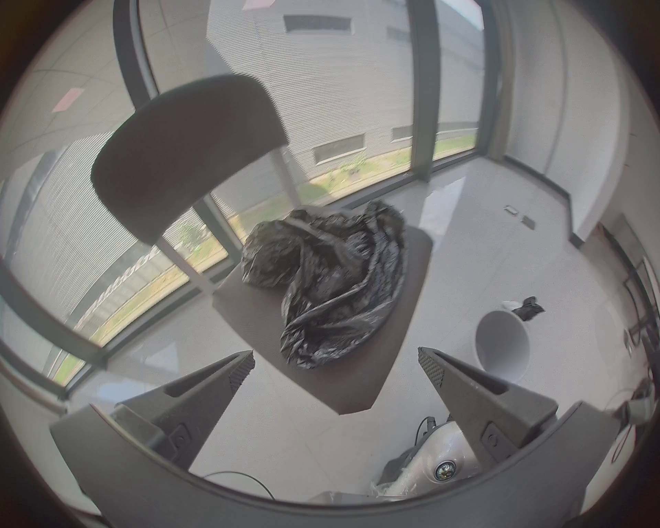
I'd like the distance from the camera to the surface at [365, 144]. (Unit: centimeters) 92.1
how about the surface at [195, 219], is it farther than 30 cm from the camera Yes.
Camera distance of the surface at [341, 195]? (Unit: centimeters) 107.0
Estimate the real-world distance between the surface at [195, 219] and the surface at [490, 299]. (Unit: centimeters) 134.0
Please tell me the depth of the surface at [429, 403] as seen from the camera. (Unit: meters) 0.455
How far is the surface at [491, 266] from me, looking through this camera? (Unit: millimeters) 732
